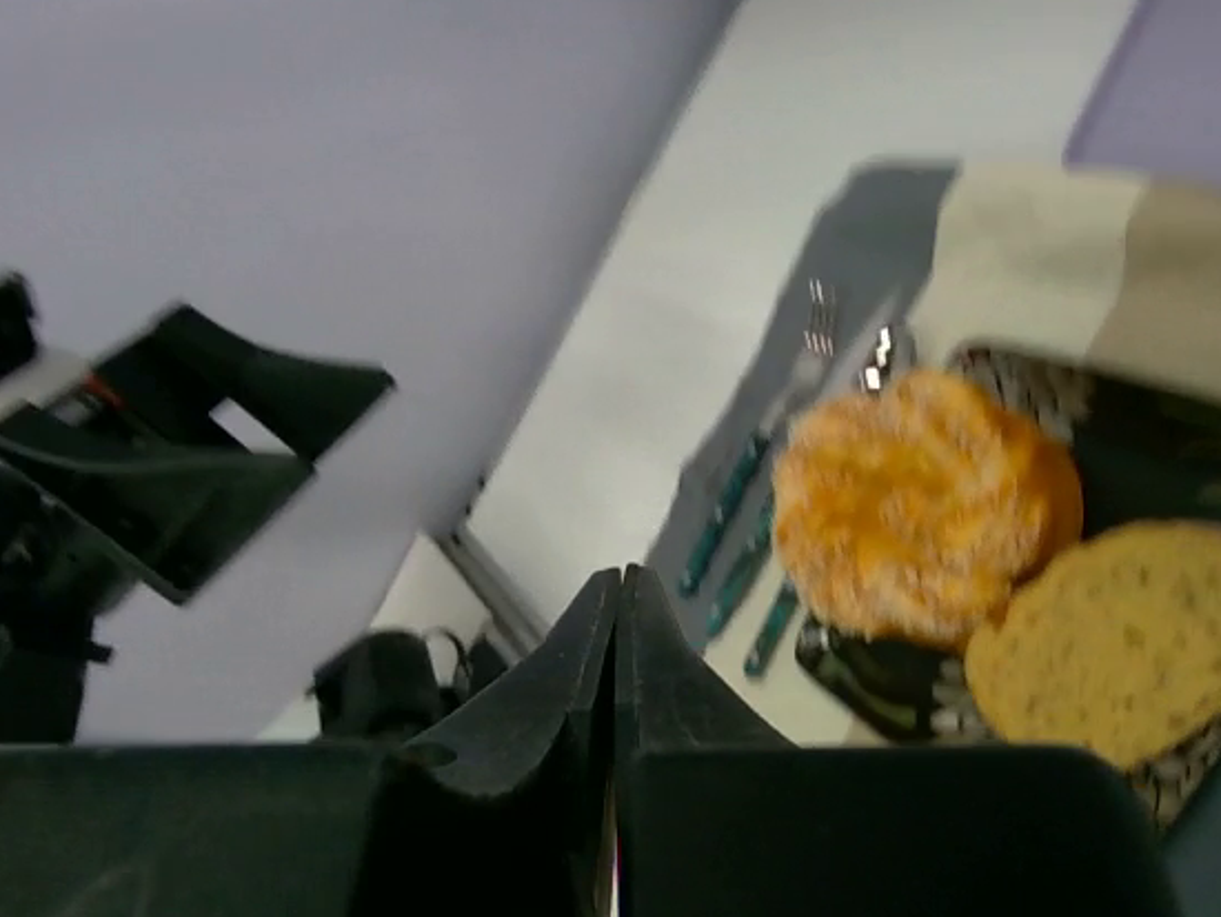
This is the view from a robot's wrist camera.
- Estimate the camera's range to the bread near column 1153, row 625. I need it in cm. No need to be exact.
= 31
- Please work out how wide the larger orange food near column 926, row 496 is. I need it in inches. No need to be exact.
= 4
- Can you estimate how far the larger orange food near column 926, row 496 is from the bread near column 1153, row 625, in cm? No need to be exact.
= 9
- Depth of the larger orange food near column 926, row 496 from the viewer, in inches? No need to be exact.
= 14
